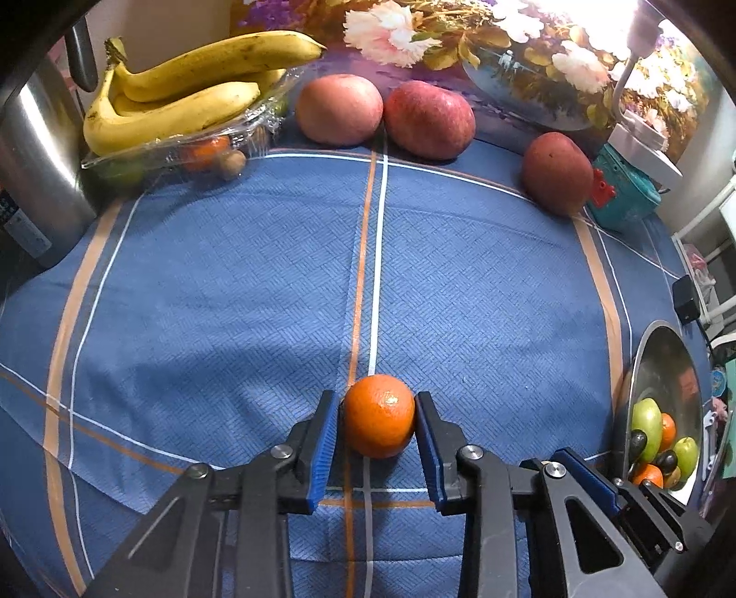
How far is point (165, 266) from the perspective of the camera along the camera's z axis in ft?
0.474

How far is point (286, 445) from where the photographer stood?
0.080 metres

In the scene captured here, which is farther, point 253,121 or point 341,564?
point 253,121

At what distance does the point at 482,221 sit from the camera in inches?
7.51

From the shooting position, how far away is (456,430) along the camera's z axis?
90 millimetres

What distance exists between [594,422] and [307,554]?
0.666 ft

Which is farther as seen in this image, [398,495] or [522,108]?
[522,108]

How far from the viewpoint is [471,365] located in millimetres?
151

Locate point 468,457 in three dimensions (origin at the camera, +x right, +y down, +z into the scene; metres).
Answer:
(0.028, 0.039, 0.072)

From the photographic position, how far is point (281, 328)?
0.143 m

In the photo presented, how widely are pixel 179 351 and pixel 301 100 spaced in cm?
19.9

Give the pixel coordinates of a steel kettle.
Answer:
(32, 166)

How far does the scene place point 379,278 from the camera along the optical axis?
16.2 centimetres

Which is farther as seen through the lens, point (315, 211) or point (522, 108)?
point (522, 108)

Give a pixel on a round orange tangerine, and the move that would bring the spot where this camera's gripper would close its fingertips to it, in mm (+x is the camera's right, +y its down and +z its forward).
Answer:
(379, 415), offset (3, 0, -27)

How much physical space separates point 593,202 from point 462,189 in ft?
0.630

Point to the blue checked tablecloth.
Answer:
[275,294]

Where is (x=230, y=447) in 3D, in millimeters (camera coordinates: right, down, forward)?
(-71, 62, 118)

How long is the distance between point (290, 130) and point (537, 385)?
0.911 feet

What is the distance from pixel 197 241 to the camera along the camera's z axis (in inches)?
6.04
